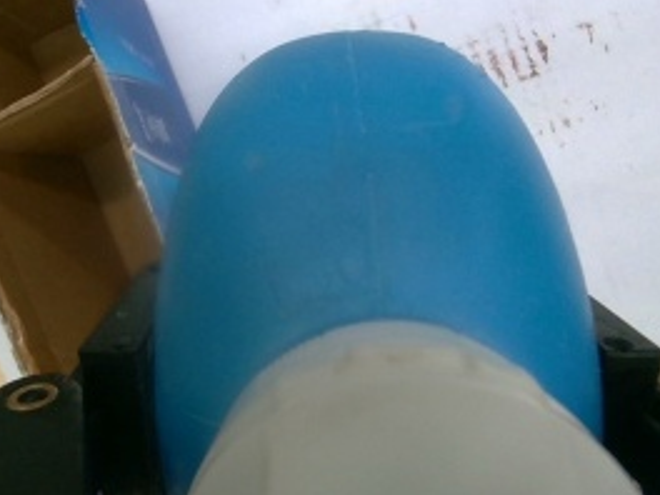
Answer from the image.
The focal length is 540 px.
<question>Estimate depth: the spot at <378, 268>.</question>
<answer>7.8 cm</answer>
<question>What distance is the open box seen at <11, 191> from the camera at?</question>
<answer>30.3 cm</answer>
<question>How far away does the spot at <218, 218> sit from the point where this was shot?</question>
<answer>8.5 cm</answer>
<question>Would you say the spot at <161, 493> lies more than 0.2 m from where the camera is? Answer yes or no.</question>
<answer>No</answer>
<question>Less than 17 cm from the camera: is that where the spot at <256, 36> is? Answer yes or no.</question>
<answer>No</answer>
